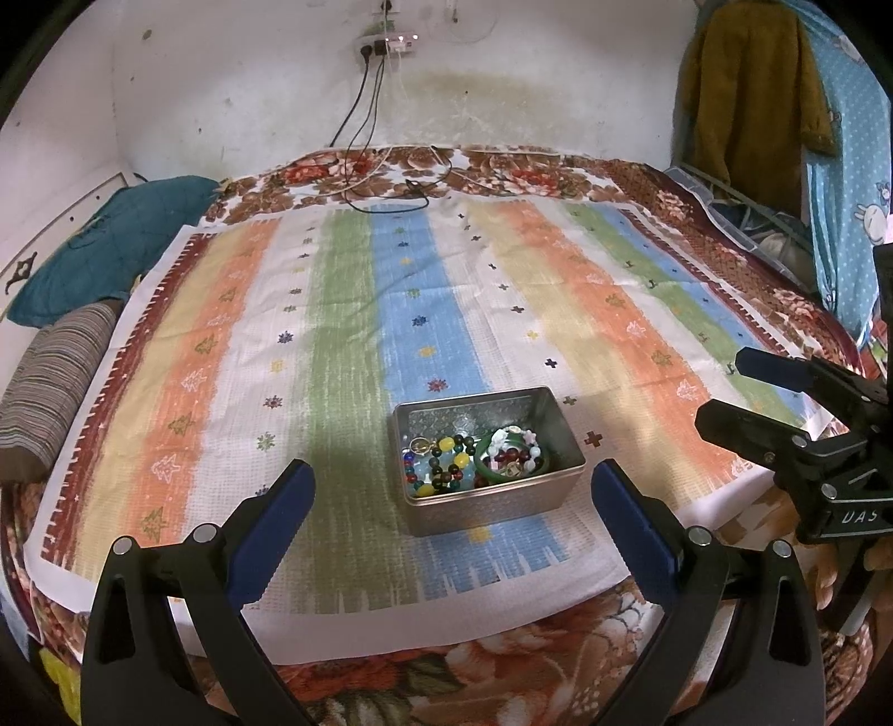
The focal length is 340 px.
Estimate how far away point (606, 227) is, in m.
0.761
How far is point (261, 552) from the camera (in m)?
0.070
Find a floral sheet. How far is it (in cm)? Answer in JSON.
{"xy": [665, 228], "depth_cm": 85.7}
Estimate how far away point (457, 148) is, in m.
0.919
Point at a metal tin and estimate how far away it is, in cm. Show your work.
Position in the image: (534, 409)
Edges: (477, 395), (497, 521)
Apparent size = sqrt((497 - 477)^2 + (521 - 395)^2) = 128 px
Real size ≈ 10.9 cm
Distance = focal length * real size / apparent size = 340 * 10.9 / 128 = 29.0 cm
